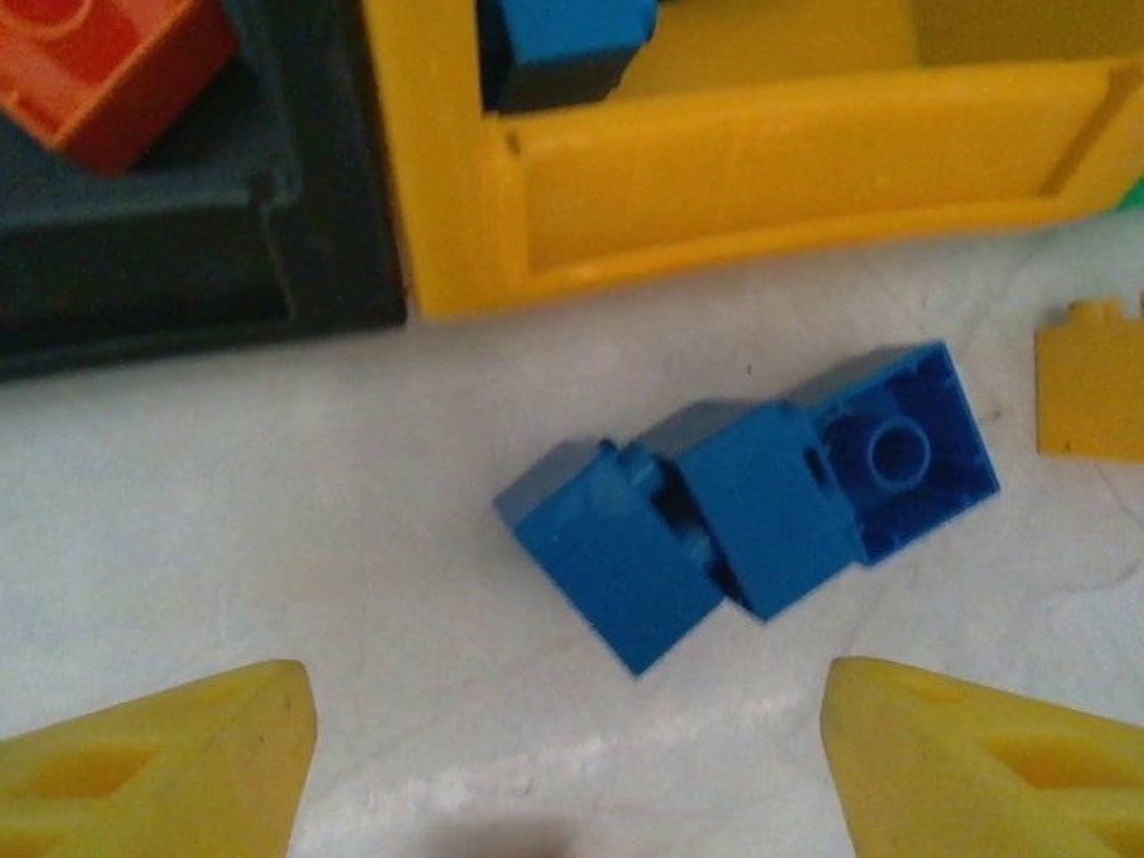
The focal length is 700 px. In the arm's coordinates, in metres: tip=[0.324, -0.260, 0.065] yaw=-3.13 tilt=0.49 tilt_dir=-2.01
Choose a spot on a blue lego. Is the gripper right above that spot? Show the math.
Blue lego: pixel (597, 513)
Going straight down, the gripper lands at: (513, 609)
Gap right in the picture ≈ 0.008 m
Gap up in the picture ≈ 0.023 m
Picture right, in the arm's axes = (cos(yaw), sin(yaw)) = (cos(-3.13), sin(-3.13)) = (-1.000, -0.012)
Picture up, in the arm's axes = (-sin(yaw), cos(yaw)) = (0.012, -1.000)
Move = gap right × picture right + gap up × picture up = 0.008 × (-1.000, -0.012) + 0.023 × (0.012, -1.000) = (-0.008, -0.023) m
Target = tip + move = (0.324, -0.260) + (-0.008, -0.023) = (0.316, -0.283) m
Length of the move = √((-0.008)² + (-0.023)²) = 0.024 m
Lined up (within 0.02 m)? 0.024 ≥ 0.02, so no
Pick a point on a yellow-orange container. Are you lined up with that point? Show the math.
Yellow-orange container: pixel (773, 126)
Going straight down, the gripper lands at: (513, 609)
Gap right in the picture ≈ 0.027 m
Gap up in the picture ≈ 0.075 m
Picture right, in the arm's axes = (cos(yaw), sin(yaw)) = (cos(-3.13), sin(-3.13)) = (-1.000, -0.012)
Picture up, in the arm's axes = (-sin(yaw), cos(yaw)) = (0.012, -1.000)
Move = gap right × picture right + gap up × picture up = 0.027 × (-1.000, -0.012) + 0.075 × (0.012, -1.000) = (-0.026, -0.075) m
Target = tip + move = (0.324, -0.260) + (-0.026, -0.075) = (0.298, -0.335) m
Length of the move = √((-0.026)² + (-0.075)²) = 0.079 m
Lined up (within 0.02 m)? 0.079 ≥ 0.02, so no
